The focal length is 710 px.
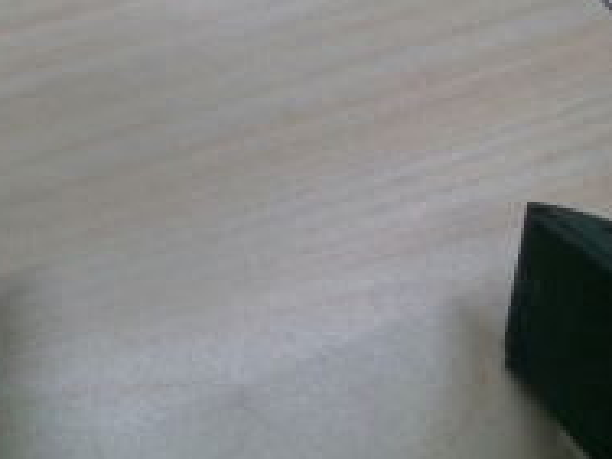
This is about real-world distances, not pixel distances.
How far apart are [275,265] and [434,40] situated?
0.057 meters

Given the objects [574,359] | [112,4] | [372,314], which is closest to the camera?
[574,359]

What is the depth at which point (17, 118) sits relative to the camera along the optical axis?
116mm

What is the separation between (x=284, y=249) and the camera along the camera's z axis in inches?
4.44

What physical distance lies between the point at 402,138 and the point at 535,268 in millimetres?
42

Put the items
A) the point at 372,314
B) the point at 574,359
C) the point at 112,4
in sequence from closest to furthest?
the point at 574,359, the point at 372,314, the point at 112,4

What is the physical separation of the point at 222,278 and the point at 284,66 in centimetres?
4.4

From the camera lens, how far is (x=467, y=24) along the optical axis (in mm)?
141

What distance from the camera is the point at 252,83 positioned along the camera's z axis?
127 millimetres

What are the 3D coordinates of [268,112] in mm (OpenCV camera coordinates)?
(-7, -21, 124)

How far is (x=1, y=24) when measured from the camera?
125 mm

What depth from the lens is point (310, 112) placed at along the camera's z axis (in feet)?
0.413

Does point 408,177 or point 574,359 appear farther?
point 408,177

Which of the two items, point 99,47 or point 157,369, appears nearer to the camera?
point 157,369

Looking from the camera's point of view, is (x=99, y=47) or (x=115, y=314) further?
(x=99, y=47)

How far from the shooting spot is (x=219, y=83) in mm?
126

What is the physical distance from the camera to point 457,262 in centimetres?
11.7

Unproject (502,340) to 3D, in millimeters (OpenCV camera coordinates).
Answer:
(28, 16, 112)

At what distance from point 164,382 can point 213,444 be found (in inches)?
0.43

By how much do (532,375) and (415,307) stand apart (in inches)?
0.71

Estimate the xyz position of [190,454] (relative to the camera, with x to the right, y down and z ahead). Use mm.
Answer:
(-16, 31, 96)

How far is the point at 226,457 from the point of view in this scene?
0.097 m
